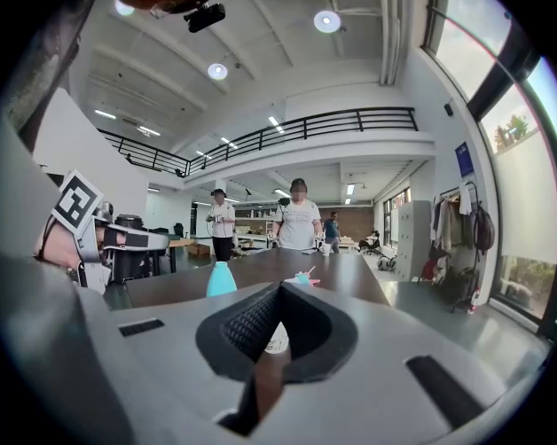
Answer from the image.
Q: In terms of distance to the camera, which is greater: the container at x=222, y=279 or point x=227, y=105?
A: point x=227, y=105
Q: Now find how far point x=195, y=230 is from the container at x=222, y=279. Report lengths in m.
A: 7.44
Q: If I'm looking through this camera, how far away is point x=279, y=224, in m?
A: 1.74
Q: Estimate depth: point x=199, y=222. Report lengths in m.
A: 6.42
Q: Work out how far point x=380, y=247 is from the camera's viewpoint. Report lengths in m.
A: 4.96
Q: Work out how far point x=388, y=136 is from the camera's viewpoint. Report lengths in m.
A: 1.75
Q: From the camera's point of view, how much farther is point x=195, y=230 than point x=308, y=265, in m?
A: 5.62
